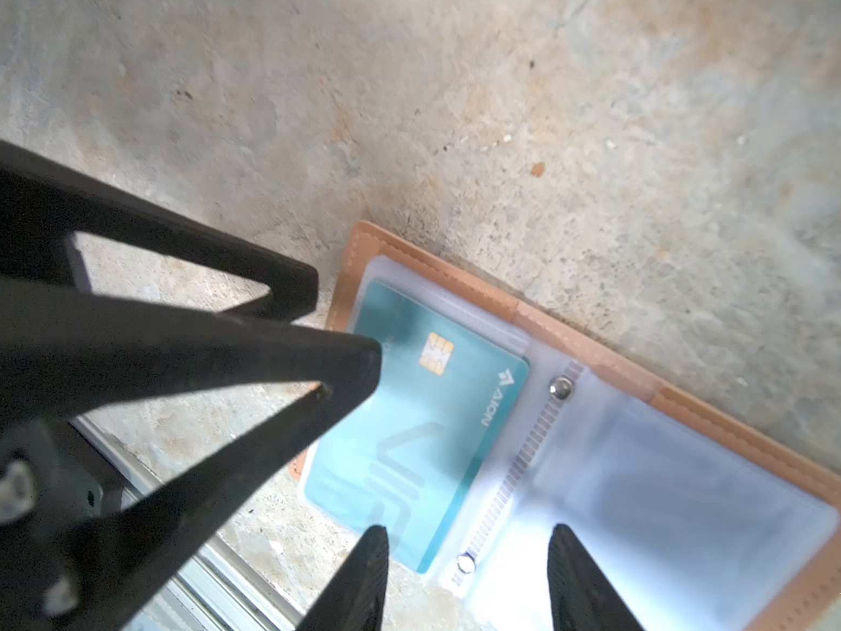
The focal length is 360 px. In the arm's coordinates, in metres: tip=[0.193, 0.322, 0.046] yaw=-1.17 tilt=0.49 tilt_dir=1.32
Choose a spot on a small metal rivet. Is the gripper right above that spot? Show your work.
Small metal rivet: at (561, 389)
Going straight down, the gripper lands at: (495, 481)
Error right in the image ≈ 0.020 m
Error up in the image ≈ 0.033 m
Image right, in the arm's axes = (cos(yaw), sin(yaw)) = (cos(-1.17), sin(-1.17)) = (0.390, -0.921)
Image up, in the arm's axes = (-sin(yaw), cos(yaw)) = (0.921, 0.390)
Move = error right × image right + error up × image up = 0.020 × (0.390, -0.921) + 0.033 × (0.921, 0.390) = (0.038, -0.006) m
Target = tip + move = (0.193, 0.322) + (0.038, -0.006) = (0.231, 0.316) m
Distance to move = √(0.038² + (-0.006)²) = 0.038 m
Lined up (within 0.02 m)? 0.038 ≥ 0.02, so no
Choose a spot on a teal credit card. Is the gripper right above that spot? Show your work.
Teal credit card: at (399, 458)
Going straight down, the gripper lands at: (495, 481)
Error right in the image ≈ -0.036 m
Error up in the image ≈ 0.003 m
Image right, in the arm's axes = (cos(yaw), sin(yaw)) = (cos(-1.17), sin(-1.17)) = (0.390, -0.921)
Image up, in the arm's axes = (-sin(yaw), cos(yaw)) = (0.921, 0.390)
Move = error right × image right + error up × image up = -0.036 × (0.390, -0.921) + 0.003 × (0.921, 0.390) = (-0.011, 0.034) m
Target = tip + move = (0.193, 0.322) + (-0.011, 0.034) = (0.182, 0.356) m
Distance to move = √((-0.011)² + 0.034²) = 0.036 m
Lined up (within 0.02 m)? 0.036 ≥ 0.02, so no
